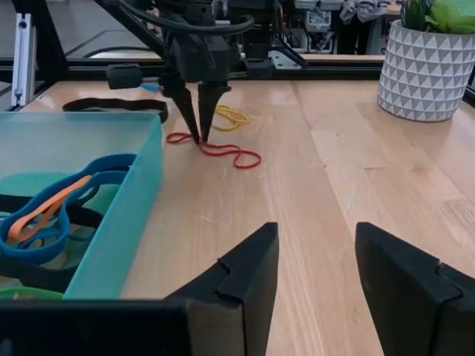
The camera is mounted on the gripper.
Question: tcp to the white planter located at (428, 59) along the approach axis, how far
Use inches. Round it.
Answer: 15 inches.

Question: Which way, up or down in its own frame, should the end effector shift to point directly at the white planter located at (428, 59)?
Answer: Go up.

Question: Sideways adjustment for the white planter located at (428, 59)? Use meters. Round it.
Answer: I'd say 0.19 meters right.

